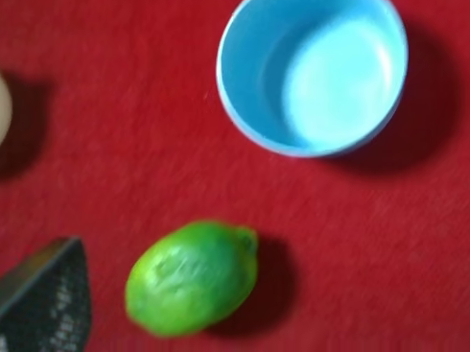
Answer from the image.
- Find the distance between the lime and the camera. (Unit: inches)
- ~13.0 inches
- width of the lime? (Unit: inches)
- ~2.3 inches
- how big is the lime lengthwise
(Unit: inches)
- ~3.4 inches
